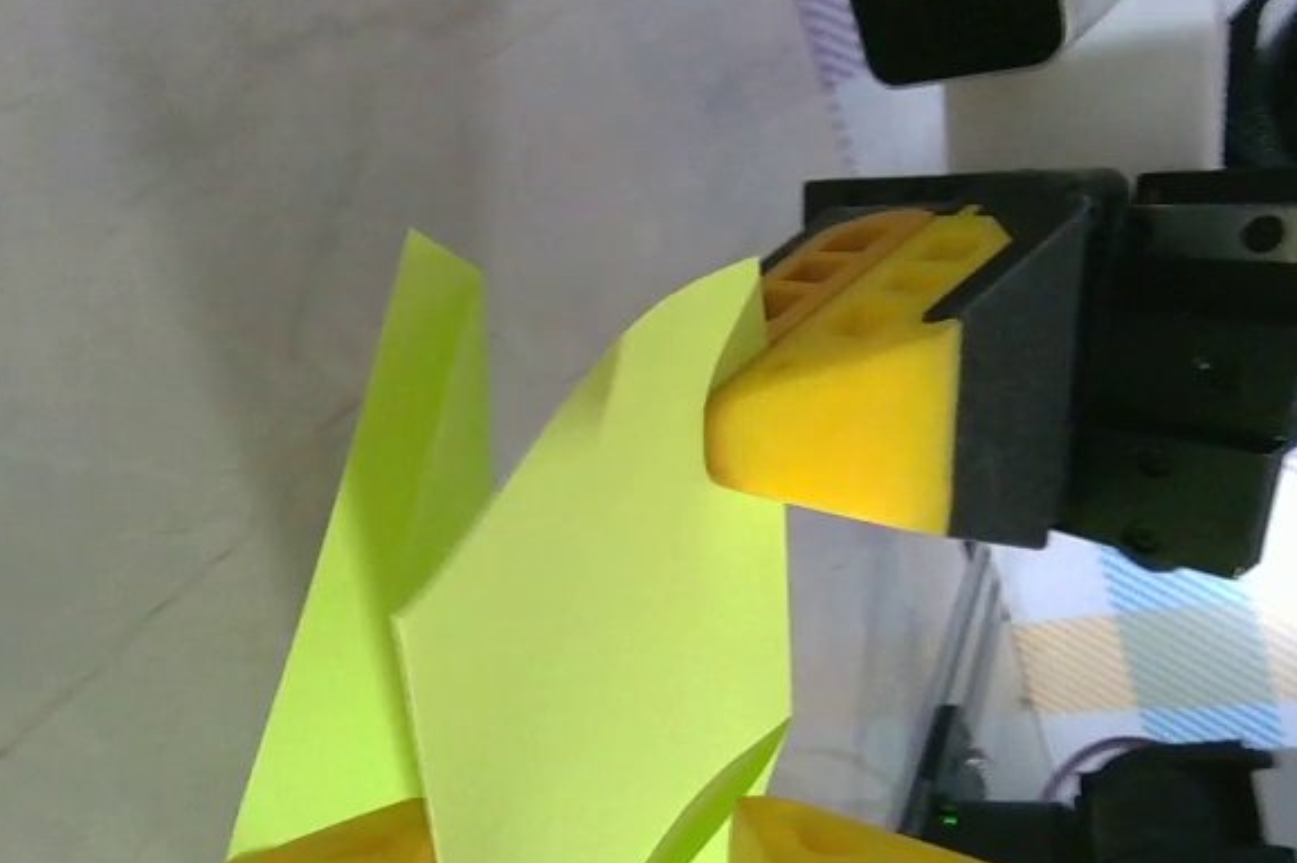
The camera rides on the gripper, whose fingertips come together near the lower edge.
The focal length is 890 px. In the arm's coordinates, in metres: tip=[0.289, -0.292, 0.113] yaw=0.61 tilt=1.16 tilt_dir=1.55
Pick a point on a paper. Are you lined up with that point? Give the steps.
Paper: pixel (594, 650)
Going straight down, the gripper lands at: (488, 848)
Error right in the image: about 0.015 m
Error up in the image: about 0.025 m
Image right, in the arm's axes = (cos(yaw), sin(yaw)) = (cos(0.61), sin(0.61)) = (0.820, 0.573)
Image up, in the arm's axes = (-sin(yaw), cos(yaw)) = (-0.573, 0.820)
Move = error right * image right + error up * image up = 0.015 * (0.820, 0.573) + 0.025 * (-0.573, 0.820) = (-0.002, 0.029) m
Target = tip + move = (0.289, -0.292) + (-0.002, 0.029) = (0.287, -0.263) m
Distance to move = sqrt((-0.002)^2 + 0.029^2) = 0.029 m
Lined up (within 0.02 m)? 0.029 >= 0.02, so no
